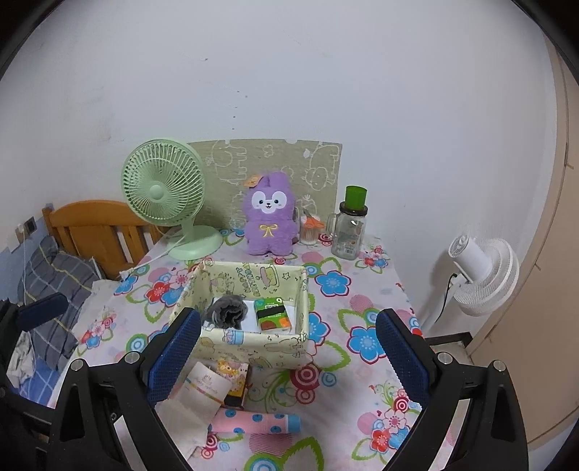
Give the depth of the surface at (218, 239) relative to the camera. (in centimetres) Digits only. 63.7
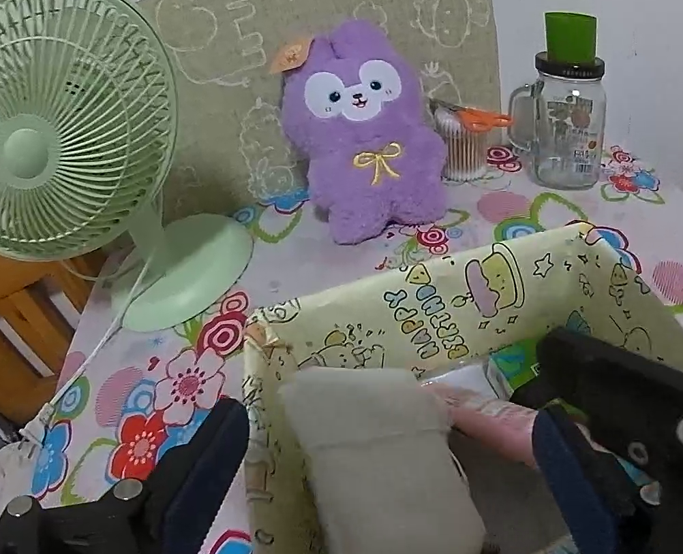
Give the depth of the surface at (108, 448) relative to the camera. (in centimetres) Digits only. 28.5
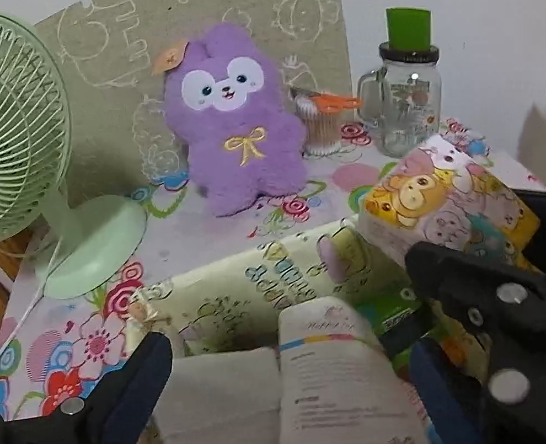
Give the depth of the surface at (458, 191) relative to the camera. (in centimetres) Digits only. 10.8
